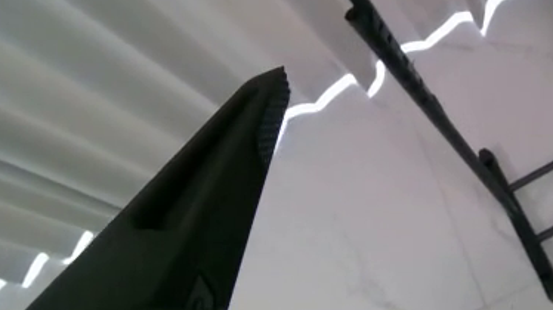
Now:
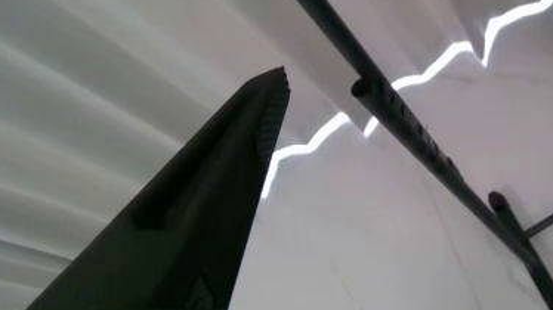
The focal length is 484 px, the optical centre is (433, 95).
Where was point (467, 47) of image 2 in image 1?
[468, 18]
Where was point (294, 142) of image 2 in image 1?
[303, 101]
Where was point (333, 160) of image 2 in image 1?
[337, 118]
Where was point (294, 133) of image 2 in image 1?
[303, 92]
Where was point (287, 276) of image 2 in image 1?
[290, 221]
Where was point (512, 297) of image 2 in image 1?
[494, 243]
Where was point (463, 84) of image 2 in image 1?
[463, 52]
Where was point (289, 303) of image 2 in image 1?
[290, 244]
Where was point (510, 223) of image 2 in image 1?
[498, 177]
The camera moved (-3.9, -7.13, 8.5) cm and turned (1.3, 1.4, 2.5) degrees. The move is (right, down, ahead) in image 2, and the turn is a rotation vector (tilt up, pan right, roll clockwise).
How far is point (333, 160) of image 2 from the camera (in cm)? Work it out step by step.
Match in image 1: (337, 118)
Lens distortion: small
Without the rotation = (337, 118) rotated by (-1.3, -1.4, -2.5) degrees = (326, 134)
Shift in y = 134 − 160 = -26 px
Pixels from centre = 134 − 95 = 39 px
Depth = (focal length × move down − pixels from centre × move ahead) / shift = (484 × (-7.13) − 39 × 8.5) / (-26) = (-3450.92 − 331.5) / (-26) = -3782.42 / (-26) = 145.5 cm
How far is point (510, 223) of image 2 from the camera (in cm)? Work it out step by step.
Match in image 1: (498, 177)
Lens distortion: small
Without the rotation = (498, 177) rotated by (-1.3, -1.4, -2.5) degrees = (490, 185)
Shift in y = 185 − 223 = -38 px
Pixels from centre = 185 − 95 = 90 px
Depth = (focal length × move down − pixels from centre × move ahead) / shift = (484 × (-7.13) − 90 × 8.5) / (-38) = (-3450.92 − 765) / (-38) = -4215.92 / (-38) = 110.9 cm
